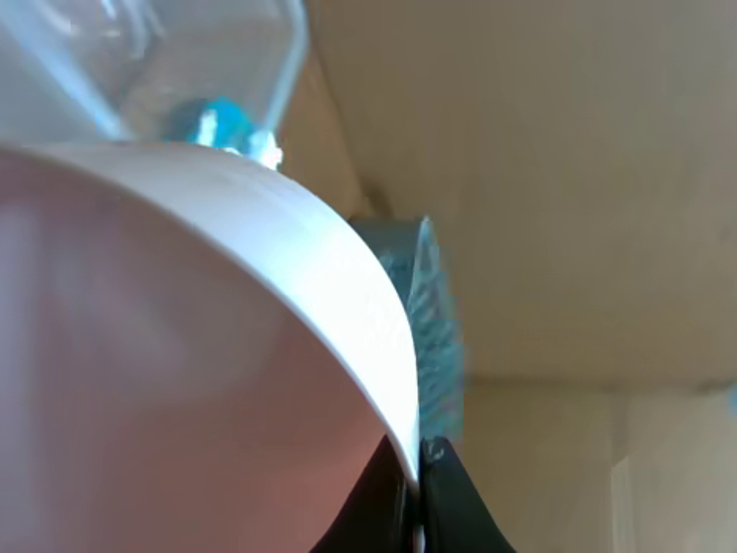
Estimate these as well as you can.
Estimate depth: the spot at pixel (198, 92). 356 mm, roughly.
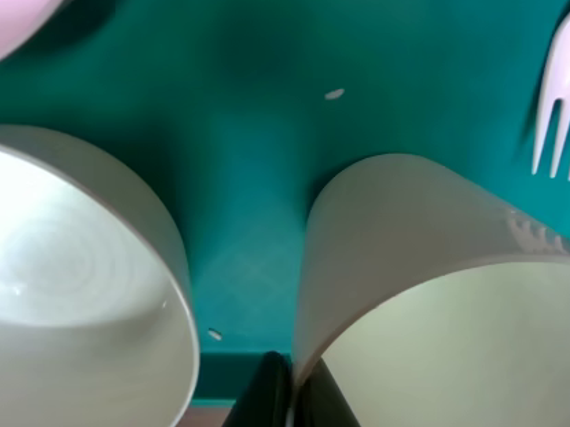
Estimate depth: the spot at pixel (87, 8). 129 mm, roughly.
